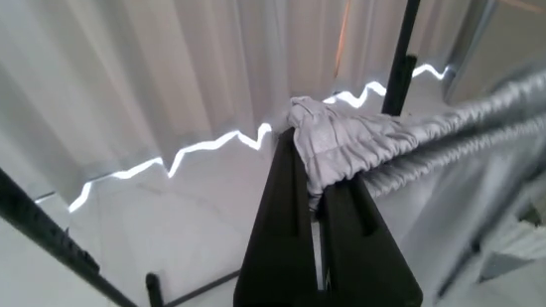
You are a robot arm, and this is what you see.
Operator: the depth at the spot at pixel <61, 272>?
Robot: 115.0 centimetres
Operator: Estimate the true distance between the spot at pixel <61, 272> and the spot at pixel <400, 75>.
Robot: 126.3 centimetres
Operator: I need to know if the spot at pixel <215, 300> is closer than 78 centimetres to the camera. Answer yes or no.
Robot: no
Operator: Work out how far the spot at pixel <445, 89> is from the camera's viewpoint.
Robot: 171.8 centimetres
